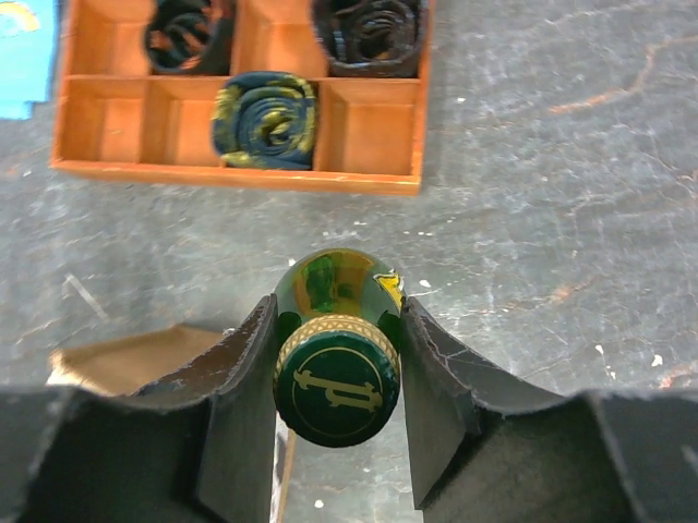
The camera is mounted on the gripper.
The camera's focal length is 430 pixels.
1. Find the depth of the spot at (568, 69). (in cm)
About 39.0 cm from the camera.
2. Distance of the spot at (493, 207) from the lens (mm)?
Maybe 389 mm.
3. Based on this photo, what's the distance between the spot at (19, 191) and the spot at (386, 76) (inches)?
I'd say 16.0 in.
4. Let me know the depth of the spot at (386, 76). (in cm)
I'd say 35.9 cm.
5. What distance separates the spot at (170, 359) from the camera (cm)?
34.2 cm.
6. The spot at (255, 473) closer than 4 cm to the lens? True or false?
False.
